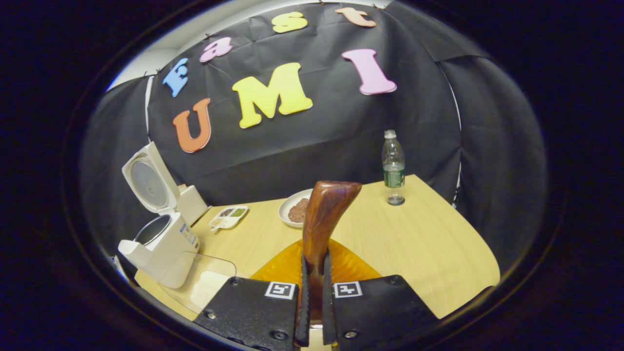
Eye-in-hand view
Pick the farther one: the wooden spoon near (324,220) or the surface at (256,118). the surface at (256,118)
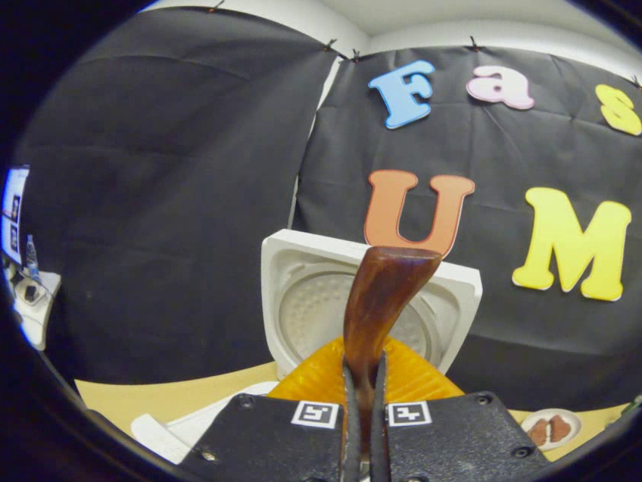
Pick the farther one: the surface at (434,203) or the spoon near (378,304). the surface at (434,203)
